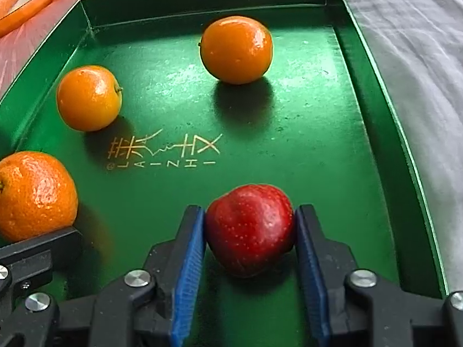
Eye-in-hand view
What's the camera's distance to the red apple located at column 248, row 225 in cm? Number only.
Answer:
10.7
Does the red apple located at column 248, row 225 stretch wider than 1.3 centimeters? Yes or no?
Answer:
Yes
